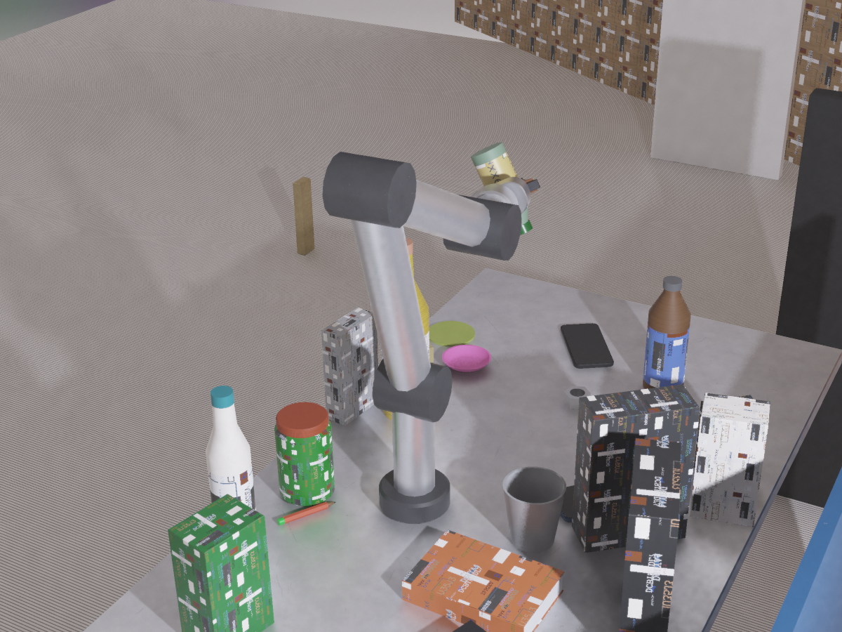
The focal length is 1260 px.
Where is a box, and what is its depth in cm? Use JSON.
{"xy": [222, 569], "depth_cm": 149.6}
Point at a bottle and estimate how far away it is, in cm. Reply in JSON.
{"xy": [666, 337], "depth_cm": 201.1}
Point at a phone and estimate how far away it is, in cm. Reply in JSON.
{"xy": [586, 345], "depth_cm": 219.5}
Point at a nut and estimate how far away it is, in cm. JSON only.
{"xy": [574, 395], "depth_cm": 205.7}
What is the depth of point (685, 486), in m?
1.700
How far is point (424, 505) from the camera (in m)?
1.764
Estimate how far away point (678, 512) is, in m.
1.428
